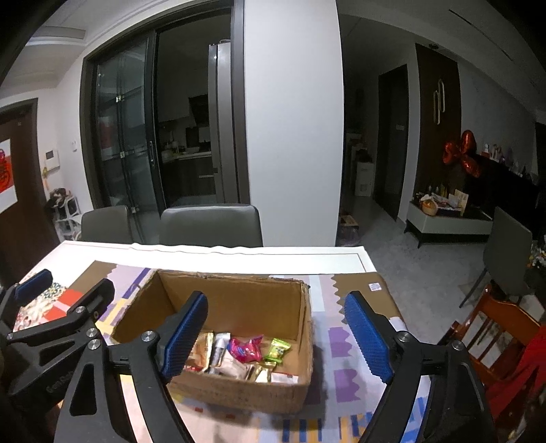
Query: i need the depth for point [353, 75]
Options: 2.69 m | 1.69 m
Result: 2.69 m
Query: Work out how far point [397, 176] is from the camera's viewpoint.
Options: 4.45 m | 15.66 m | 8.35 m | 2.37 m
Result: 2.37 m
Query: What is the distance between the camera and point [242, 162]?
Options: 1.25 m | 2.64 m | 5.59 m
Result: 1.25 m
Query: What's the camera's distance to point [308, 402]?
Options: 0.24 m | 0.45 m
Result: 0.24 m
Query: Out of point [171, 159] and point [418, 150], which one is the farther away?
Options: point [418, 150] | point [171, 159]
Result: point [171, 159]
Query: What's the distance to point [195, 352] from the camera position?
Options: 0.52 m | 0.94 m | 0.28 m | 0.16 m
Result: 0.28 m
